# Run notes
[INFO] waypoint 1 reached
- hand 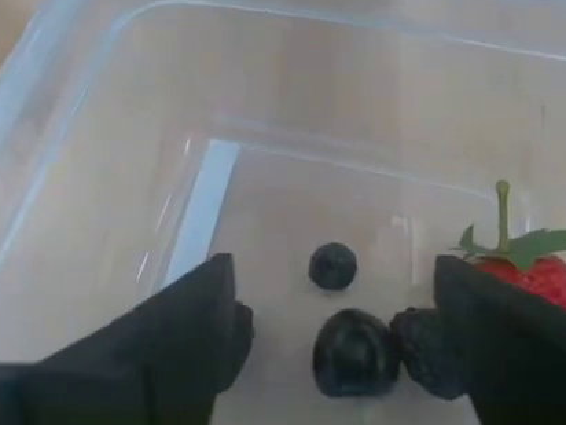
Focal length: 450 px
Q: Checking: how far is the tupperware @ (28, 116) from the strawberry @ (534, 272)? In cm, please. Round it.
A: Approximately 19 centimetres
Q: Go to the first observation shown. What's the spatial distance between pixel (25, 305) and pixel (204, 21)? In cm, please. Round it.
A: Approximately 13 centimetres
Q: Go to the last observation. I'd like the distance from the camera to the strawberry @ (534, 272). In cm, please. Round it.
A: Approximately 12 centimetres
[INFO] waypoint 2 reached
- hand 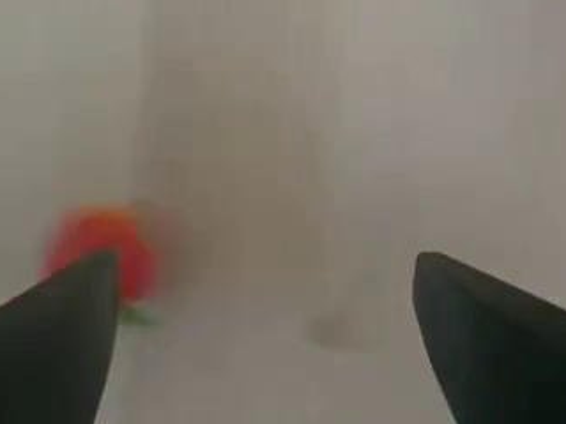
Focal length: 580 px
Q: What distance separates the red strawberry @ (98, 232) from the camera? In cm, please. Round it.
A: Approximately 14 centimetres
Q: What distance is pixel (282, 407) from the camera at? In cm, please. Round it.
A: Approximately 15 centimetres
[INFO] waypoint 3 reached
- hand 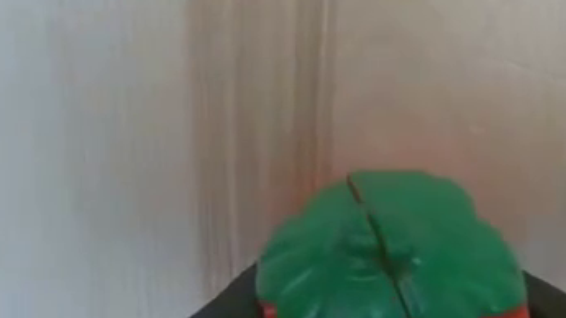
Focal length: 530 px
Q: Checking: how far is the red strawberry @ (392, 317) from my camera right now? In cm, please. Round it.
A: Approximately 7 centimetres
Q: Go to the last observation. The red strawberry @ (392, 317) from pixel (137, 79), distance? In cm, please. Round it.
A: Approximately 7 centimetres
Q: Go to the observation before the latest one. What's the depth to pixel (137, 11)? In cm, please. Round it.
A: Approximately 14 centimetres
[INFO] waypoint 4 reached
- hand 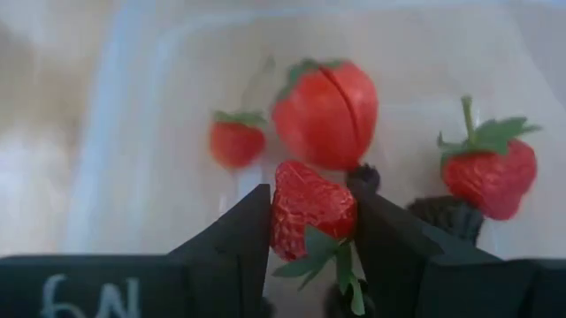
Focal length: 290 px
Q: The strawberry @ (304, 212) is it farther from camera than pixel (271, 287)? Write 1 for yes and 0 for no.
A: 0
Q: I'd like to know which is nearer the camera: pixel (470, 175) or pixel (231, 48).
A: Pixel (470, 175)
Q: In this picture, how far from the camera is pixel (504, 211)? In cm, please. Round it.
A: Approximately 11 centimetres
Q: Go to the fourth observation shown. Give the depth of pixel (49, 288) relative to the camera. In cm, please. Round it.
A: Approximately 3 centimetres
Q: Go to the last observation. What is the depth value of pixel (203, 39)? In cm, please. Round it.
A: Approximately 17 centimetres
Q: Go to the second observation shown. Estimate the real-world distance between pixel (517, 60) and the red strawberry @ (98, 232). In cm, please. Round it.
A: Approximately 11 centimetres
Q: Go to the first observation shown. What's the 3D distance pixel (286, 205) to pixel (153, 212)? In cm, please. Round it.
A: Approximately 5 centimetres
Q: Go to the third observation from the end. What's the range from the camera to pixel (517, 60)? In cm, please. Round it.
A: Approximately 15 centimetres
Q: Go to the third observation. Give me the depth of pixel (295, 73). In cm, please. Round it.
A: Approximately 10 centimetres
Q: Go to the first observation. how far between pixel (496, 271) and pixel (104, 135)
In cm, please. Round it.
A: Approximately 14 centimetres
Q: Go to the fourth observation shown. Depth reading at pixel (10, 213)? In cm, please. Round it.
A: Approximately 14 centimetres
